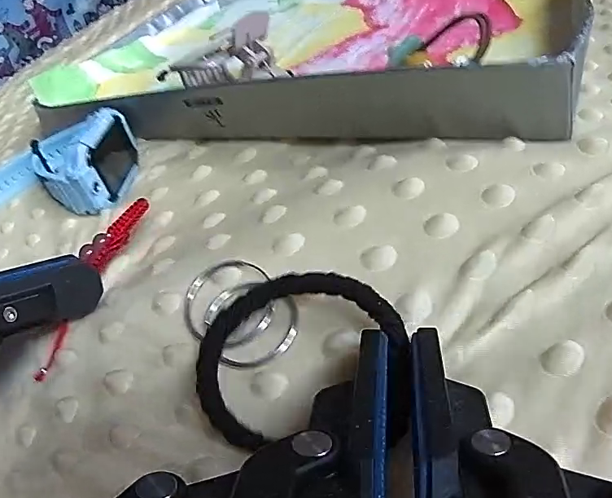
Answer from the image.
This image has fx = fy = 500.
Operator: Estimate the true distance between pixel <388, 240> and pixel <547, 9>.
Robot: 23.5 cm
Operator: Estimate the true distance between pixel <67, 223> and pixel <307, 445>.
Robot: 19.8 cm
Operator: Estimate the true distance between pixel <37, 204> and pixel <545, 444>.
Robot: 26.5 cm
Operator: Compute the depth of pixel <430, 197> in camera coordinates.
Robot: 16.3 cm
Operator: Tell me whether pixel <547, 9> is closer to the camera than pixel <307, 445>. Reply YES or NO.
Robot: NO
Operator: What's the distance to pixel <388, 240> from the camera position?
Robot: 15.4 cm
Operator: If I'm looking through this camera, how far away is pixel <67, 223>?
Robot: 23.0 cm
